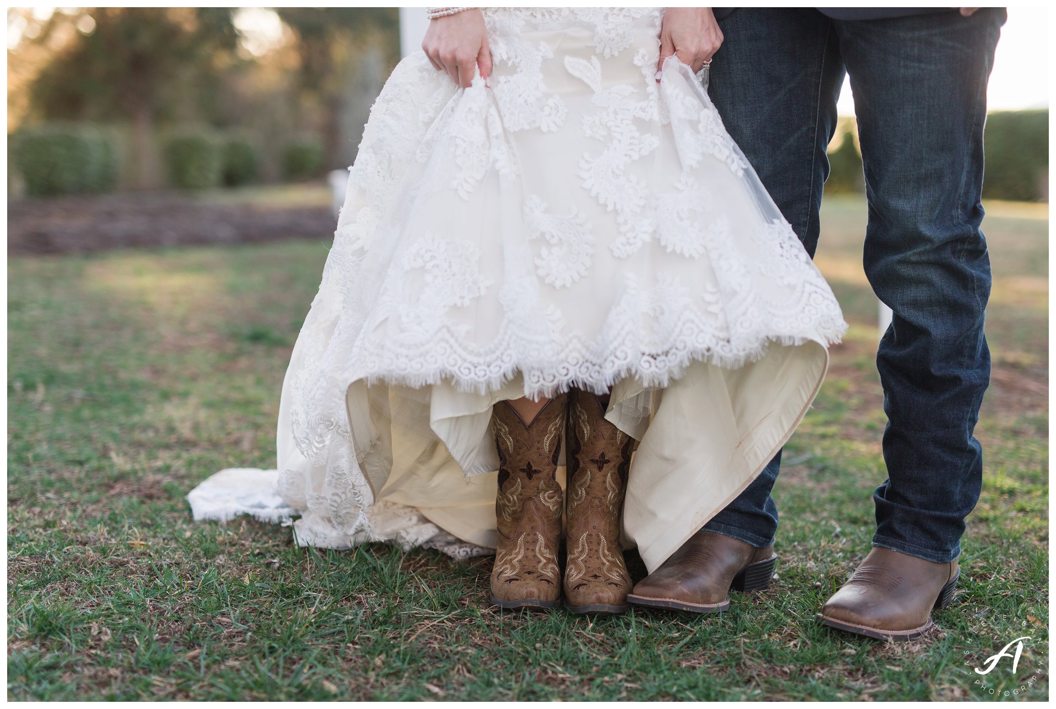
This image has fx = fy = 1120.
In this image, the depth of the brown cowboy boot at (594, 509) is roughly 154 centimetres.
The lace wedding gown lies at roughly 140 centimetres from the camera.
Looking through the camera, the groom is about 142 centimetres away.
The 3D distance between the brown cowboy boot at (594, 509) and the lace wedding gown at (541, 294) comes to 33 centimetres.
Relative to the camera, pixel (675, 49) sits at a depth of 148 centimetres.
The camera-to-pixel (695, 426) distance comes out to 150 centimetres.
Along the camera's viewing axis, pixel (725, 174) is 144 centimetres out.
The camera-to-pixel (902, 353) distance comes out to 145 centimetres.
